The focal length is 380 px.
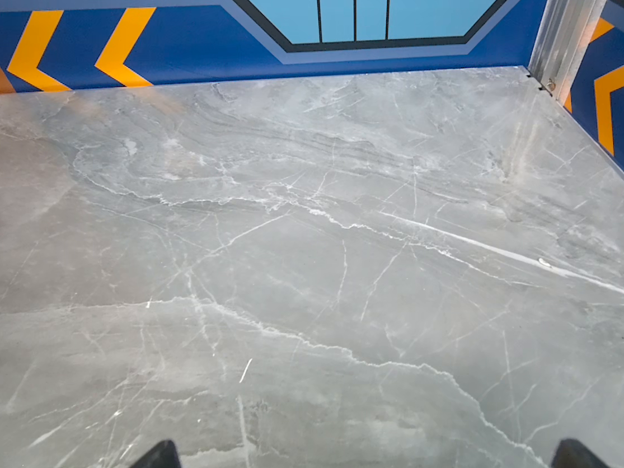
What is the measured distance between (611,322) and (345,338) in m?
0.15

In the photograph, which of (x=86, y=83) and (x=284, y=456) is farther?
(x=86, y=83)

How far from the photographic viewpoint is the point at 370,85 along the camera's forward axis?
0.38 m

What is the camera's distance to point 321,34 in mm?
413

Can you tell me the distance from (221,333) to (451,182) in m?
0.18

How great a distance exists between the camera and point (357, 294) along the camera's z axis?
0.700 ft

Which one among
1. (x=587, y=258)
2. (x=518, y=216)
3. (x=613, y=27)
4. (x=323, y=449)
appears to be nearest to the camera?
(x=323, y=449)

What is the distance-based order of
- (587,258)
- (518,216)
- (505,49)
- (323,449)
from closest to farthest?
(323,449) < (587,258) < (518,216) < (505,49)

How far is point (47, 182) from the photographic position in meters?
0.31

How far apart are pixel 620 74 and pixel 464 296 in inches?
12.25

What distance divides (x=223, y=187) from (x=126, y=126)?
12.5cm

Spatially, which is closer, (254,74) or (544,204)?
(544,204)

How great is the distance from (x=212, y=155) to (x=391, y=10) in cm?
24.5

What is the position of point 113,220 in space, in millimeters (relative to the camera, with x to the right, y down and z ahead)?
(-128, -8, 272)

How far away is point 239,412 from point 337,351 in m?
0.05

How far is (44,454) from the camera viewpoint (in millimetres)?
176

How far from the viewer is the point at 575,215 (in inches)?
9.32

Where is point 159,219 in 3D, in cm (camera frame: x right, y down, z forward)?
(-9.9, -0.9, 26.9)

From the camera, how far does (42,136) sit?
34.9 cm

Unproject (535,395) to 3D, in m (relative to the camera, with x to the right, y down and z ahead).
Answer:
(0.107, 0.072, 0.164)

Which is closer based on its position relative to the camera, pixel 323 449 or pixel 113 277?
pixel 323 449

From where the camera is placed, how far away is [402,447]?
158 millimetres

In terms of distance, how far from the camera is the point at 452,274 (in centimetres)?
21.6
